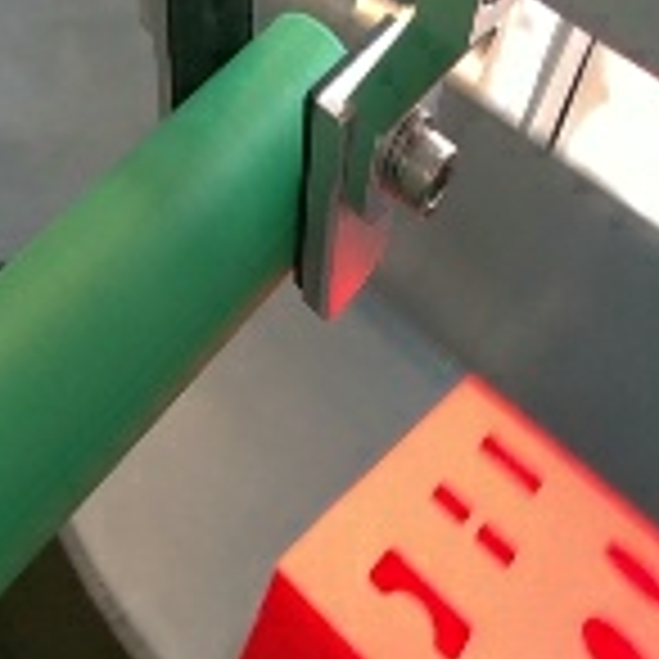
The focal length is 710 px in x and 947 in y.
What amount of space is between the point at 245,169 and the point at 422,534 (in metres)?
0.233

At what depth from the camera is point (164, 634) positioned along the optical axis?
289 millimetres

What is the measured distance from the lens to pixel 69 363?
106mm

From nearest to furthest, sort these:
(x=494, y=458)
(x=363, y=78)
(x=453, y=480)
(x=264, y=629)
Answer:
(x=363, y=78) → (x=264, y=629) → (x=453, y=480) → (x=494, y=458)

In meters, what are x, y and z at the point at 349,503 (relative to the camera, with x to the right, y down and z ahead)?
(0.008, 0.058, 0.319)

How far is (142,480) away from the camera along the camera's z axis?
34.3 centimetres

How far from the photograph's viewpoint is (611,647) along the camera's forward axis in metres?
0.349

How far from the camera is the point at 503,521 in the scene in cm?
36.7

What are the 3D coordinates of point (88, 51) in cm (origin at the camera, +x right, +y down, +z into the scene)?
(-17.1, -14.8, 48.2)

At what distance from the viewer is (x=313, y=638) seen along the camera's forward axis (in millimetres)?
270

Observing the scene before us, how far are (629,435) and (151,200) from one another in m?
0.496

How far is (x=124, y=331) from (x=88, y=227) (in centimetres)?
1.5

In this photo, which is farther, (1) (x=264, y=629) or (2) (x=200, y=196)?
(1) (x=264, y=629)

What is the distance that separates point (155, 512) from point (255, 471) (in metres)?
0.070

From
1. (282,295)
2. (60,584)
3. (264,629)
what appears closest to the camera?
(60,584)

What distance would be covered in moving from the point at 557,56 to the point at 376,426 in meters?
0.319

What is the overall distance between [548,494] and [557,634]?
9.2cm

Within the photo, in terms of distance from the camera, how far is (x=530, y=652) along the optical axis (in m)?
0.306

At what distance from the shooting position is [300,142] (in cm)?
12.8

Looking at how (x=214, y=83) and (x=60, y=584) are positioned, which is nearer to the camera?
(x=214, y=83)

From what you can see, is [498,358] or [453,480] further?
[498,358]

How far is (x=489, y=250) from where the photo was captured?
58.4 cm

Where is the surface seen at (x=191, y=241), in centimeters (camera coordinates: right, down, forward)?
(-2.3, -1.1, 11.5)
